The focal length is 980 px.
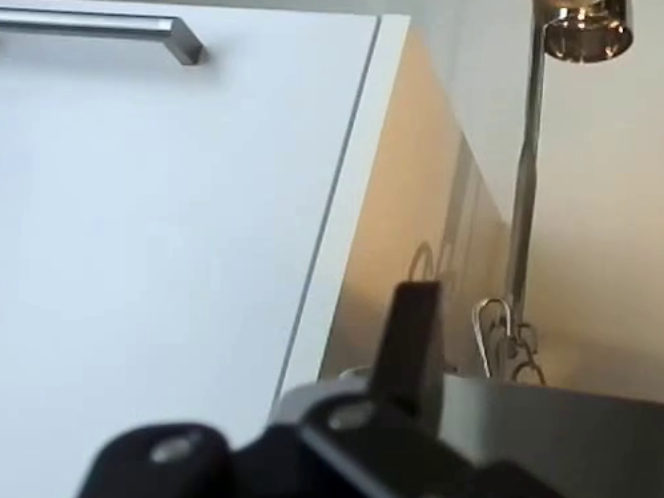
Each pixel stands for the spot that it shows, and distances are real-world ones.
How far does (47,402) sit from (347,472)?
49.3cm

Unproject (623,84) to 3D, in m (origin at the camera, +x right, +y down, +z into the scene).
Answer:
(0.278, -0.158, 0.899)

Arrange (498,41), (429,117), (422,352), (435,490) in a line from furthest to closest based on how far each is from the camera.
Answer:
(498,41) → (429,117) → (422,352) → (435,490)

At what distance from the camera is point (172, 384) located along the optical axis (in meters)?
0.55

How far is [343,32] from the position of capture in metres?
0.61

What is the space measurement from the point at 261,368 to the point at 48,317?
0.443 feet

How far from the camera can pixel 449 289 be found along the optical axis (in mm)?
729

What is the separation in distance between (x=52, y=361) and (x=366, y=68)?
0.24 m

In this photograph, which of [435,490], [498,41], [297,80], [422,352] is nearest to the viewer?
[435,490]

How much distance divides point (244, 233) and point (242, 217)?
0.01 m

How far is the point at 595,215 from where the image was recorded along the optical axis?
85.8cm

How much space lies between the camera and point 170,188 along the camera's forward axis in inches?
23.87

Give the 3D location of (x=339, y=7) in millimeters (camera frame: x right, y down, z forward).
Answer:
(10, -255, 1036)

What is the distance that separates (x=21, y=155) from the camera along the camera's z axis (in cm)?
65.0

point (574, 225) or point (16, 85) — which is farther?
point (574, 225)

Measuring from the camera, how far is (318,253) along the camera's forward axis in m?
0.56

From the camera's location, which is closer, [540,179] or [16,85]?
[16,85]

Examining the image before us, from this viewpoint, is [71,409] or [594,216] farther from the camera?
[594,216]

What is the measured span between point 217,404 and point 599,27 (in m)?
0.39

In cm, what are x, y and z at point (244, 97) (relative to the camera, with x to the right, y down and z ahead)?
(-5.2, -9.3, 61.8)

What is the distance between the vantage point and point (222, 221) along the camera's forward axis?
58.6 centimetres

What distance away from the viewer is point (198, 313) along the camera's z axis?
1.858 ft

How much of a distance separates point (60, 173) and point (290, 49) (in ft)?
0.52
